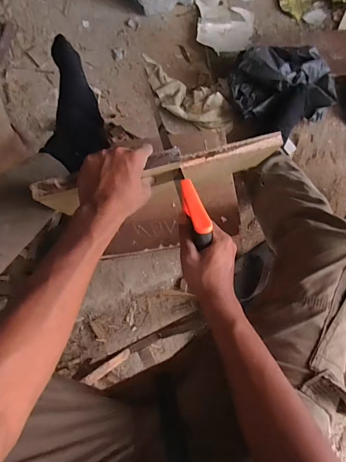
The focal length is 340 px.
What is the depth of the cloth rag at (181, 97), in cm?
90.5
